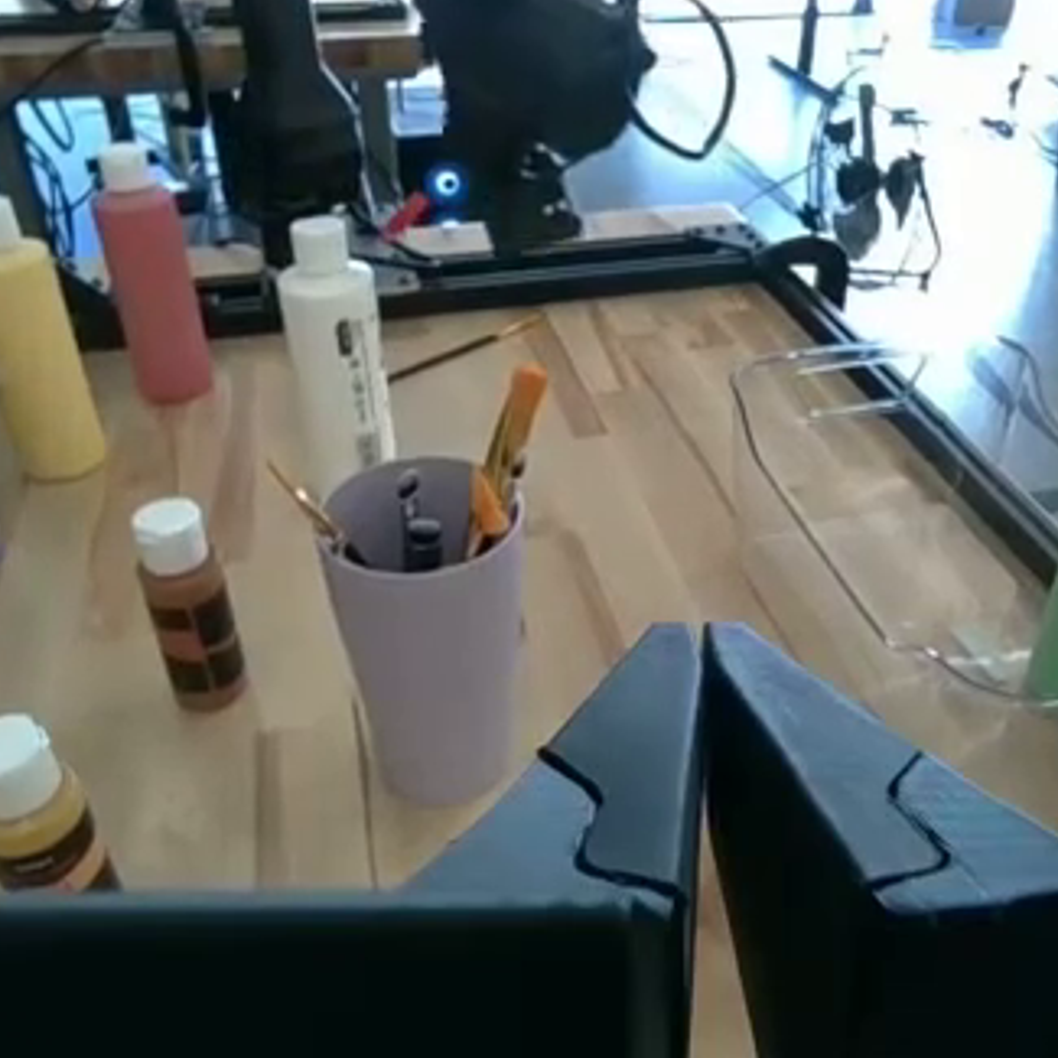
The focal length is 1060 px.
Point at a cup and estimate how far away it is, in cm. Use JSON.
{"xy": [424, 623], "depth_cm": 37.8}
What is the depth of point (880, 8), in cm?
495.8
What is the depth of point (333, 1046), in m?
0.036
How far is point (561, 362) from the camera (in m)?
0.756
